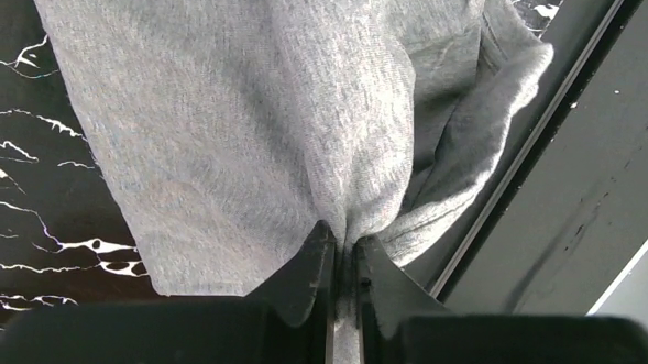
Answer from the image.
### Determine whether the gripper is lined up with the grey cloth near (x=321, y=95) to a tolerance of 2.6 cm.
no

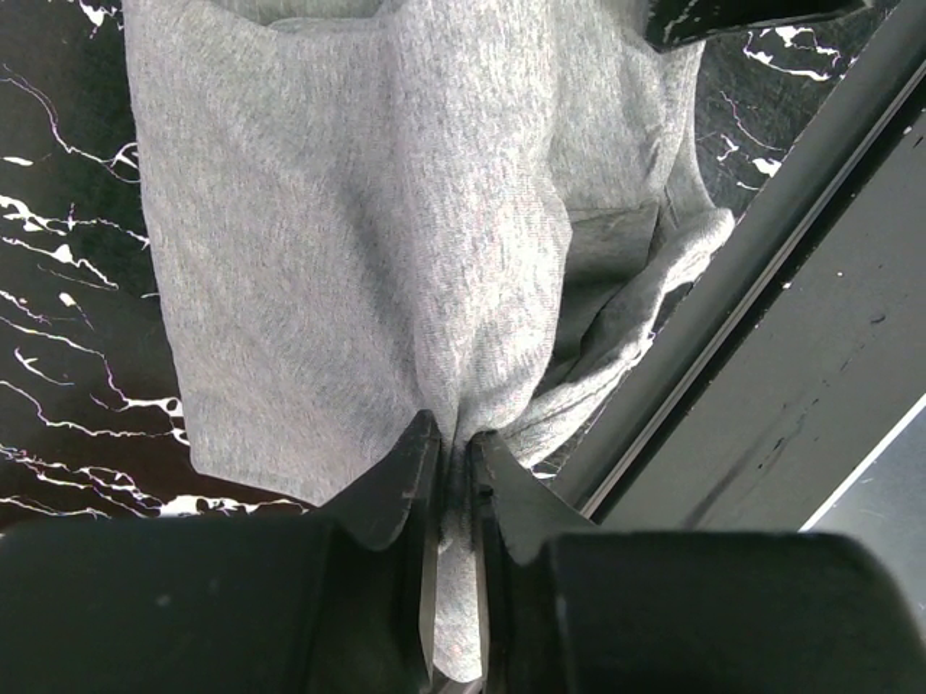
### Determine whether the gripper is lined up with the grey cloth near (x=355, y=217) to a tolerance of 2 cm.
no

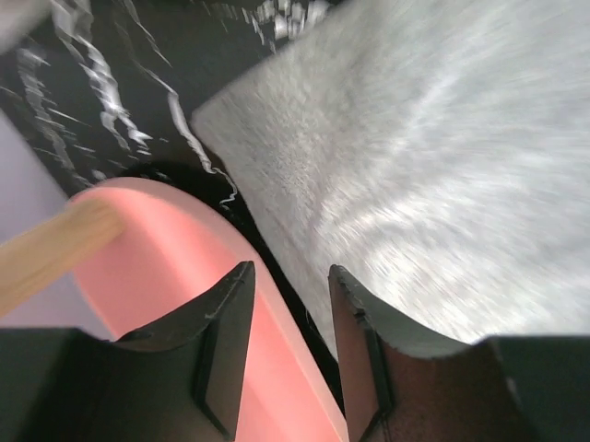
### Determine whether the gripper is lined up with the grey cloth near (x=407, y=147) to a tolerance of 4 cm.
no

